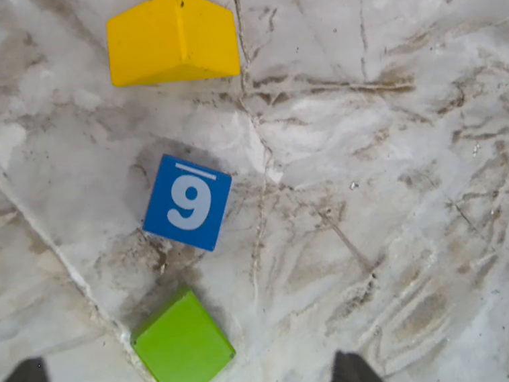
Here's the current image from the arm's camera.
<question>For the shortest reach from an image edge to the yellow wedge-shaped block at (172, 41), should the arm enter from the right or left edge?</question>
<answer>left</answer>
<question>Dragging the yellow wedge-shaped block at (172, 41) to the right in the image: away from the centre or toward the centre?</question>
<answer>toward the centre</answer>
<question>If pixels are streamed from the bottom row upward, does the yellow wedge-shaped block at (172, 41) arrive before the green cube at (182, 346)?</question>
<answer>no</answer>
